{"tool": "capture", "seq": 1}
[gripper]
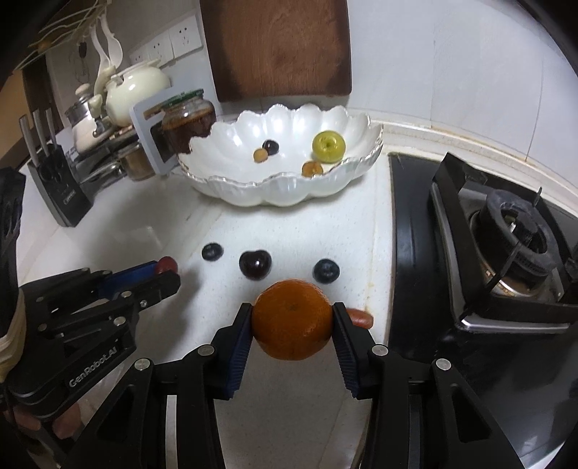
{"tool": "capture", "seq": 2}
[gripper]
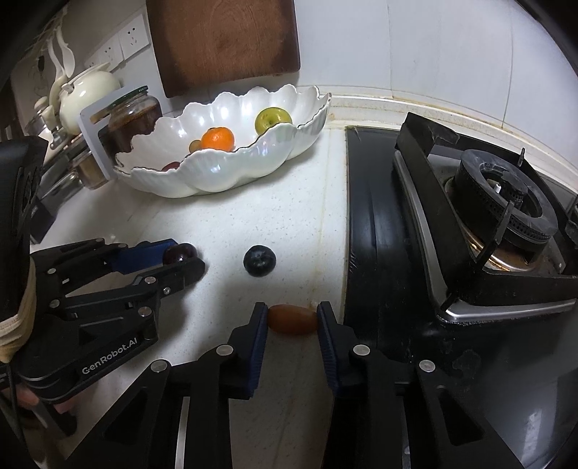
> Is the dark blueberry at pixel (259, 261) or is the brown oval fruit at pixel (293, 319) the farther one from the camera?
the dark blueberry
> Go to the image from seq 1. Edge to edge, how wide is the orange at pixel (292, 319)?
about 0.041m
